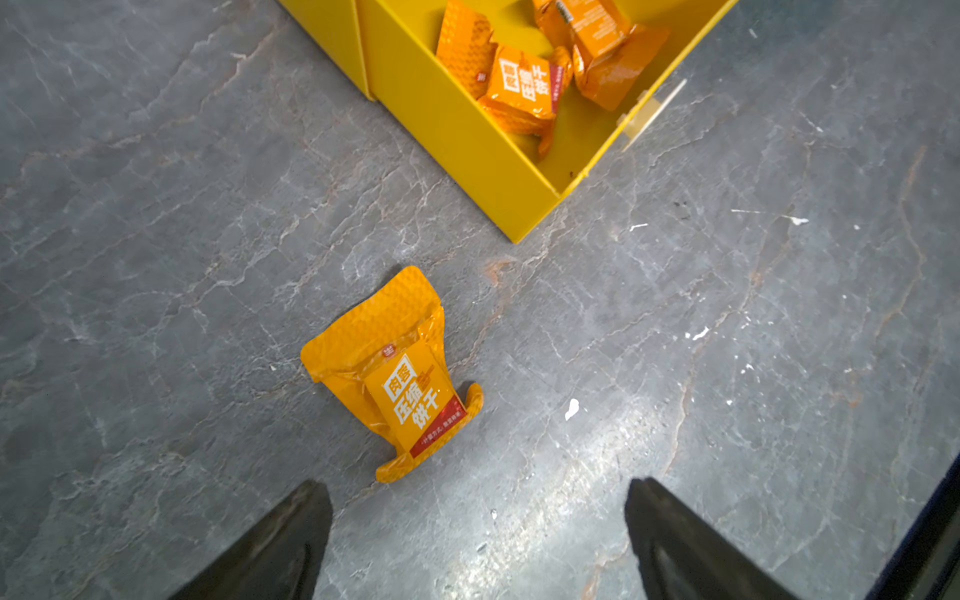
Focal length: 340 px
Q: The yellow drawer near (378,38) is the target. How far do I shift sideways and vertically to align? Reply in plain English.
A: Needs 4.3 cm left and 11.9 cm up to point at the yellow drawer near (378,38).
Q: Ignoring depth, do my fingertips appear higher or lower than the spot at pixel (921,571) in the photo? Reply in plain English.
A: The fingertips are higher in the photo.
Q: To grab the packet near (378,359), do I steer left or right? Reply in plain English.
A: Left, I think.
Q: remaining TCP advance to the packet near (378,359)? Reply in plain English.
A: Something like 6.9 cm.
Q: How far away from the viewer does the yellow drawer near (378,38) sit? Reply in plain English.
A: Somewhere near 14.7 cm.
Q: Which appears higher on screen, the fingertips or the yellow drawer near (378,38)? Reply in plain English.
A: In the image, the yellow drawer near (378,38) appears higher than the fingertips.
